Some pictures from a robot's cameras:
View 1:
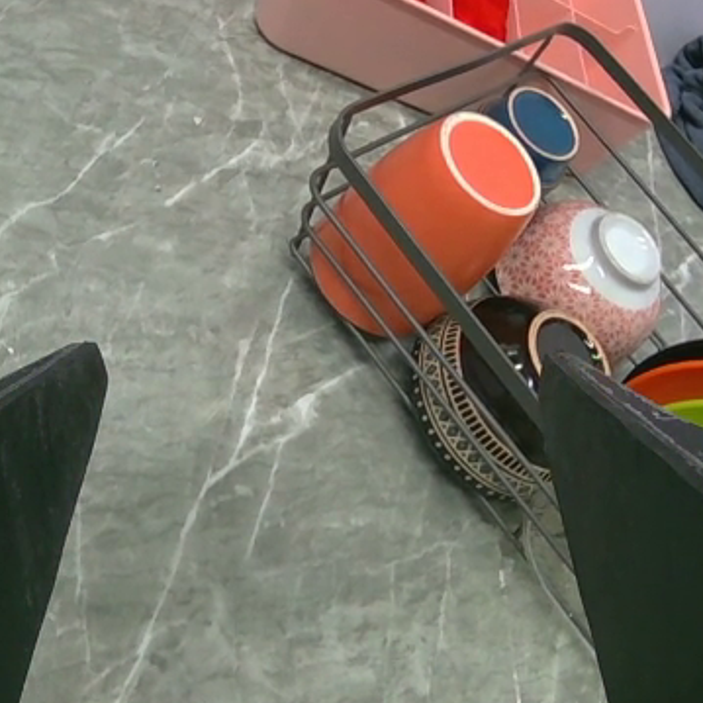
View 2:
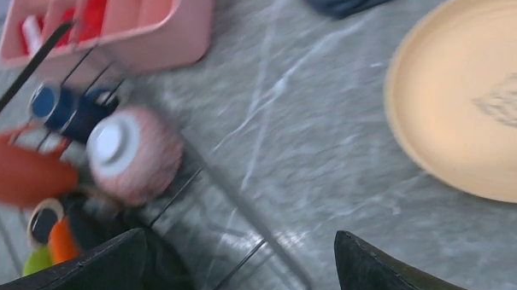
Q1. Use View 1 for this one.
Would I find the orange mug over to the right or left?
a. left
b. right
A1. b

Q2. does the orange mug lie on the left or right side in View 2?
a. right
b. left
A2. b

